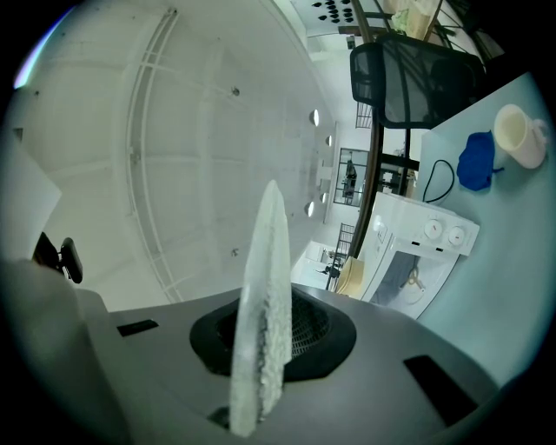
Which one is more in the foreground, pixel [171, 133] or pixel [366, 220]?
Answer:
Pixel [366, 220].
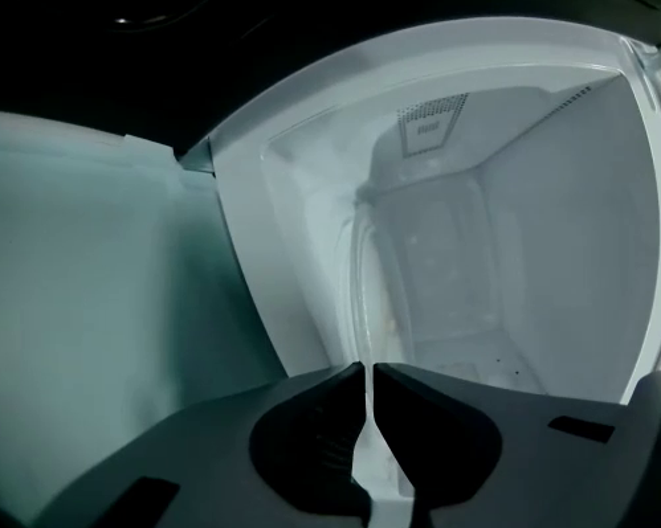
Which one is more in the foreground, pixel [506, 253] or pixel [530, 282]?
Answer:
Pixel [530, 282].
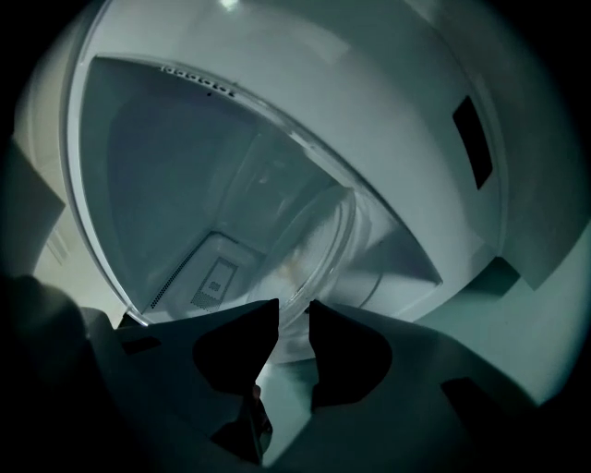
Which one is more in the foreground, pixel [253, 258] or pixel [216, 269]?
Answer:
Pixel [216, 269].
